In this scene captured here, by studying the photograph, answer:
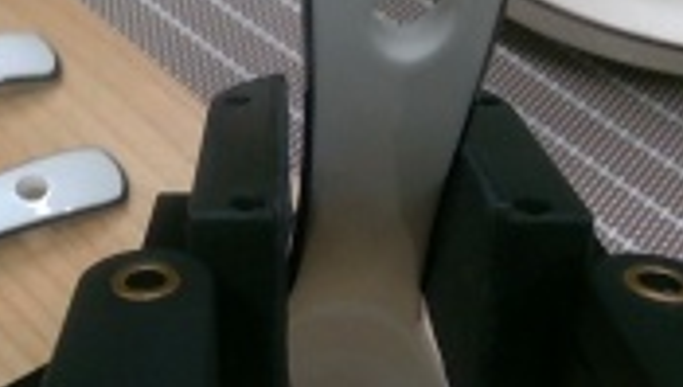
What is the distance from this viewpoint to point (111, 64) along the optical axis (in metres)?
0.208

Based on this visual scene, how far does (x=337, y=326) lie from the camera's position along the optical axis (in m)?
0.099

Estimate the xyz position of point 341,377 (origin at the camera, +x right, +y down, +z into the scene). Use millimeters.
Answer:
(0, 22, 104)

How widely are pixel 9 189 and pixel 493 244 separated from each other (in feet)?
0.427

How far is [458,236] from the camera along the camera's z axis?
8.7 cm

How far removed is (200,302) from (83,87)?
0.149m

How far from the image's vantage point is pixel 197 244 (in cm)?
7.6

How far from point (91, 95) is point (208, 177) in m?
0.131

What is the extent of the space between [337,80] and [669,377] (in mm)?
38

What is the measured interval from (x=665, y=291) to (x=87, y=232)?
13.6cm

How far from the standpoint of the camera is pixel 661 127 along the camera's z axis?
21.1cm

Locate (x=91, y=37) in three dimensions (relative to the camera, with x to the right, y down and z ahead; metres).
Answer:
(-0.065, -0.040, 0.212)

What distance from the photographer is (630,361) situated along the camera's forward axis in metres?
0.066

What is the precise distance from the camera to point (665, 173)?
0.668 feet

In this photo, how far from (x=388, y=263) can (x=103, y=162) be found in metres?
0.110

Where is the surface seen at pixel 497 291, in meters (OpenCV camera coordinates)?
(0.014, 0.009, 0.079)

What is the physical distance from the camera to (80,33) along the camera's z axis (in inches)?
8.36

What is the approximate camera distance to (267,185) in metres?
0.081
